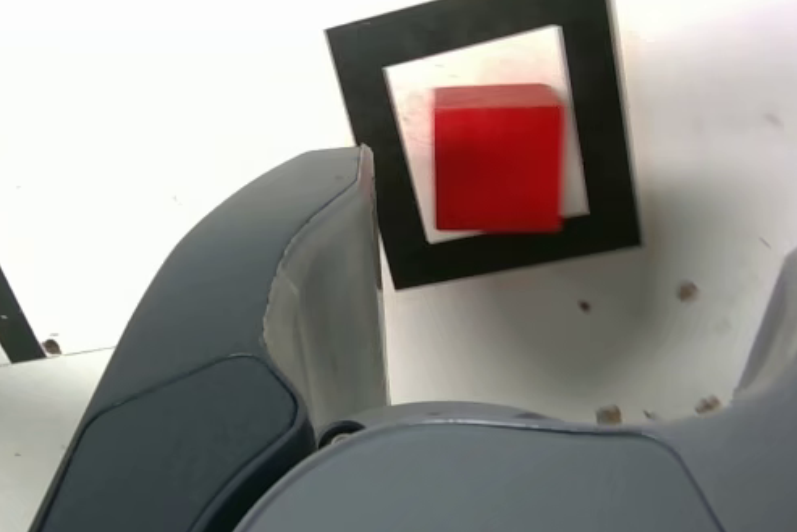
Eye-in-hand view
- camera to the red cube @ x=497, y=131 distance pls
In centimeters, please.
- The distance from the camera to the red cube @ x=497, y=131 is 19.3 centimeters.
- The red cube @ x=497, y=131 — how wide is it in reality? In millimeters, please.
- A grasp on the red cube @ x=497, y=131 requires a jaw opening of about 39 millimeters.
